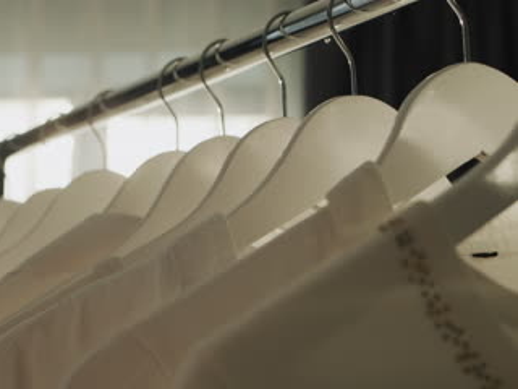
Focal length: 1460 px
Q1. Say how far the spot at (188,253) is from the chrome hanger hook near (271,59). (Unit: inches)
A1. About 11.3 inches.

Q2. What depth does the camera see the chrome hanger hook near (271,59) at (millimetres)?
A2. Maybe 1234 millimetres.

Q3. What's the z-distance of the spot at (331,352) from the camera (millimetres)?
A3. It's roughly 830 millimetres from the lens.

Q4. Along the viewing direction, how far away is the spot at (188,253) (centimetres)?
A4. Looks like 100.9 centimetres.

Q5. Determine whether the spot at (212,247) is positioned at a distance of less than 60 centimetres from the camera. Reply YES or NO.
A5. NO.

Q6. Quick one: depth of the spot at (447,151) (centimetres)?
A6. I'd estimate 101.0 centimetres.

